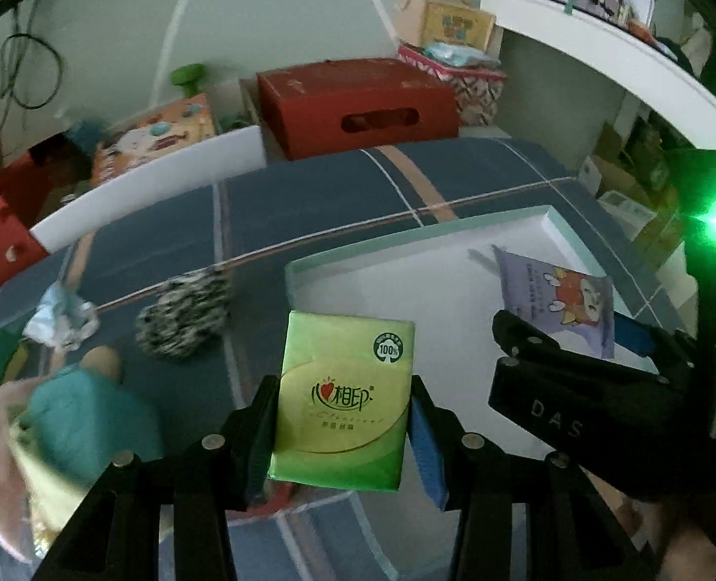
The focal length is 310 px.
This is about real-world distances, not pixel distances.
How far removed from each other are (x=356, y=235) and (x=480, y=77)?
536 millimetres

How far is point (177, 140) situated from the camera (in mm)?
379

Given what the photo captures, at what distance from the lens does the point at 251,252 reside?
277 millimetres

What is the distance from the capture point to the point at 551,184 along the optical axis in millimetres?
364

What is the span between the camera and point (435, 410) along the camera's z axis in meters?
0.093

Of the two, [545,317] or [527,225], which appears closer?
[545,317]

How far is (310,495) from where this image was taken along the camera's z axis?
16.6cm

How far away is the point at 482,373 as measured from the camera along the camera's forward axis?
21.5 cm

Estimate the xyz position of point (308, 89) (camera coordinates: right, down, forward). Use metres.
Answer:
(-0.076, -0.332, 0.428)

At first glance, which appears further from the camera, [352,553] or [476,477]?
[352,553]

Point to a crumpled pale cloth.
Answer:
(60, 318)

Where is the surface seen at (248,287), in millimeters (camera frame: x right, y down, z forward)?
(-94, -3, 254)

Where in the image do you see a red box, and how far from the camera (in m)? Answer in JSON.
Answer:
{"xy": [355, 104], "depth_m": 0.436}

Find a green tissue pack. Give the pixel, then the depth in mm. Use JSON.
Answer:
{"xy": [343, 396], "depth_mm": 101}

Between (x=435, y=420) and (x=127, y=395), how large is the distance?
0.622 ft

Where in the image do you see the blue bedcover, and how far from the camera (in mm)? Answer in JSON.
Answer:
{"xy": [315, 209], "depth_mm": 313}

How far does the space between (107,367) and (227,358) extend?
112 mm

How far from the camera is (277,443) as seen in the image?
0.095 metres

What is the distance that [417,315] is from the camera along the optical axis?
0.791 feet

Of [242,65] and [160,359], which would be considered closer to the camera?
[160,359]

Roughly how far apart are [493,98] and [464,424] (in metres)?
0.706
